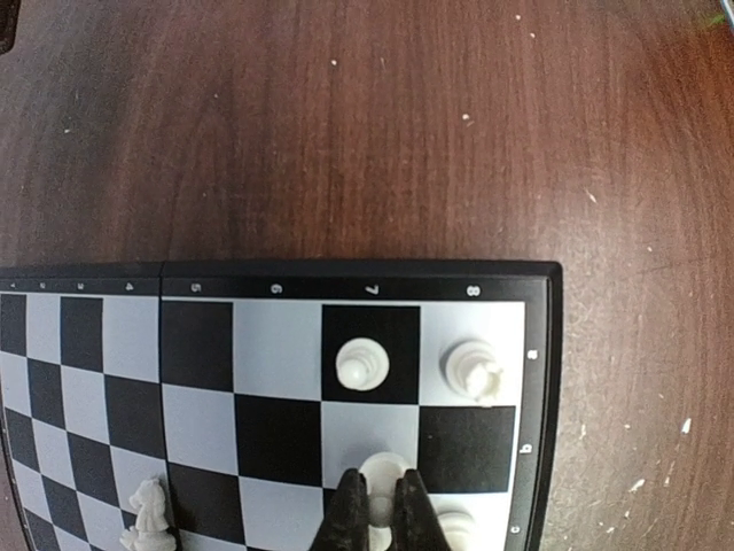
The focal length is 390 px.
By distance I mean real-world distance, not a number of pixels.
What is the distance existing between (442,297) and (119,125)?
0.584 ft

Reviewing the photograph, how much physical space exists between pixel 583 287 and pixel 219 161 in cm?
15.3

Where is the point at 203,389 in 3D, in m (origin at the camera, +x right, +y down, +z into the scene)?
(-0.062, 0.037, 0.125)

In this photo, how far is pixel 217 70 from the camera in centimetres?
15.1

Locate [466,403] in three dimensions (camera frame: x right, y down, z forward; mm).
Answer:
(28, 37, 117)

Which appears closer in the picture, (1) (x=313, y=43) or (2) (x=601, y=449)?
(2) (x=601, y=449)

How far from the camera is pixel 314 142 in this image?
143mm

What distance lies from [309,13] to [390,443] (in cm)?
18.4

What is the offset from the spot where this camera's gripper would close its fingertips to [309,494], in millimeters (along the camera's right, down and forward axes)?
(-25, 19, 26)

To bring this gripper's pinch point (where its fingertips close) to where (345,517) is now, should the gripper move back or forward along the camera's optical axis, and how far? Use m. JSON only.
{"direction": "back", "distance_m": 0.023}

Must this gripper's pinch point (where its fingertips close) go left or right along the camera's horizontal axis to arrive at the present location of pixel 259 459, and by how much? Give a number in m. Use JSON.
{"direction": "left", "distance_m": 0.042}

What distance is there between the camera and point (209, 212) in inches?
5.76

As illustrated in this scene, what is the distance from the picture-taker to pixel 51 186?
0.524ft

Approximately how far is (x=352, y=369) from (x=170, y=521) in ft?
0.349

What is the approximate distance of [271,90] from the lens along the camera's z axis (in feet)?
0.482

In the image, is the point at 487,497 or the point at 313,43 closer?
the point at 487,497

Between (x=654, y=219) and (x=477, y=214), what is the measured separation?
0.076 metres

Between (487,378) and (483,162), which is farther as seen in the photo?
(483,162)

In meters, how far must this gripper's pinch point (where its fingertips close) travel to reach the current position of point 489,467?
0.042

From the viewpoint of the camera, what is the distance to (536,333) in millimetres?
115

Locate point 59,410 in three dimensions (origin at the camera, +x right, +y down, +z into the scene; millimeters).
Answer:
(-150, 58, 133)

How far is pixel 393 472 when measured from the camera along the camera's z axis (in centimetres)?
9.4

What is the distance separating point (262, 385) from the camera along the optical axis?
123mm

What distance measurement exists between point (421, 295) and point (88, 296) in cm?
13.8

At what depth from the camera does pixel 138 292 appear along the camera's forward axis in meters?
0.131
